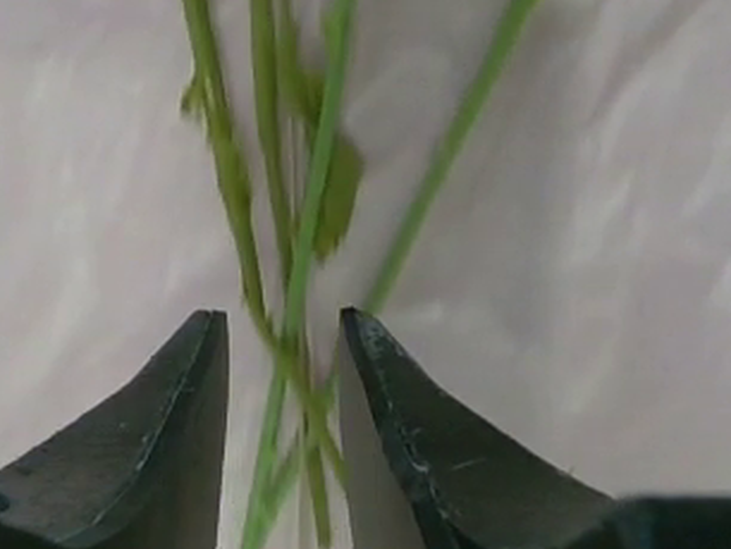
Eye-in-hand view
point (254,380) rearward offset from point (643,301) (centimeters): 4.1
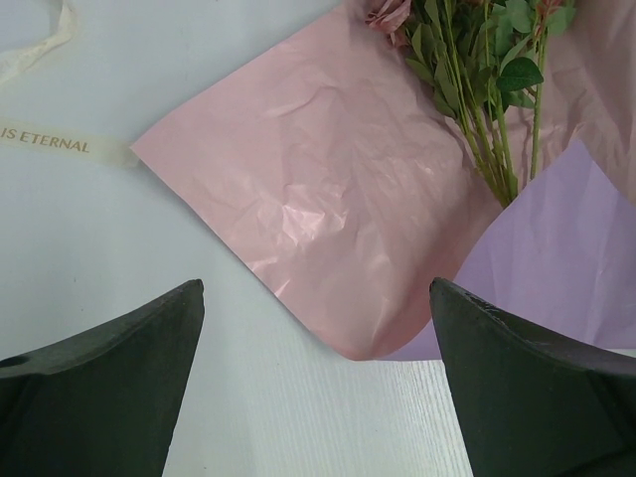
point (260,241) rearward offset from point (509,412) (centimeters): 24.3
